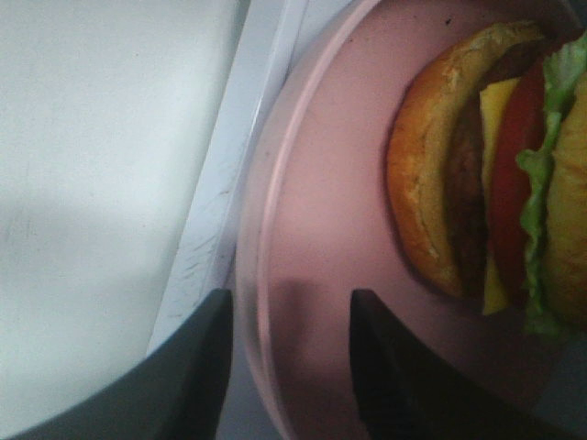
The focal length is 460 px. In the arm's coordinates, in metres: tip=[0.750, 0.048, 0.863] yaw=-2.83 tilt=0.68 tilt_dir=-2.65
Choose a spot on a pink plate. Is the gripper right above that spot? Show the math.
Pink plate: pixel (316, 240)
Where the gripper would land: (206, 268)
Offset right in the image: about 0.037 m
Offset up in the image: about 0.006 m
Image right, in the arm's axes = (cos(yaw), sin(yaw)) = (cos(-2.83), sin(-2.83)) = (-0.952, -0.307)
Image up, in the arm's axes = (-sin(yaw), cos(yaw)) = (0.307, -0.952)
Move = offset right * image right + offset up * image up = 0.037 * (-0.952, -0.307) + 0.006 * (0.307, -0.952) = (-0.033, -0.017) m
New position = tip + move = (0.750, 0.048) + (-0.033, -0.017) = (0.717, 0.031) m
Distance to move = sqrt((-0.033)^2 + (-0.017)^2) = 0.037 m
Lined up (within 0.02 m)? 0.037 >= 0.02, so no
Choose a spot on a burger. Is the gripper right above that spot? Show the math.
Burger: pixel (488, 153)
Where the gripper would land: (206, 268)
Offset right in the image: about 0.068 m
Offset up in the image: about 0.040 m
Image right, in the arm's axes = (cos(yaw), sin(yaw)) = (cos(-2.83), sin(-2.83)) = (-0.952, -0.307)
Image up, in the arm's axes = (-sin(yaw), cos(yaw)) = (0.307, -0.952)
Move = offset right * image right + offset up * image up = 0.068 * (-0.952, -0.307) + 0.040 * (0.307, -0.952) = (-0.052, -0.059) m
New position = tip + move = (0.750, 0.048) + (-0.052, -0.059) = (0.698, -0.011) m
Distance to move = sqrt((-0.052)^2 + (-0.059)^2) = 0.079 m
Lined up (within 0.02 m)? 0.079 >= 0.02, so no
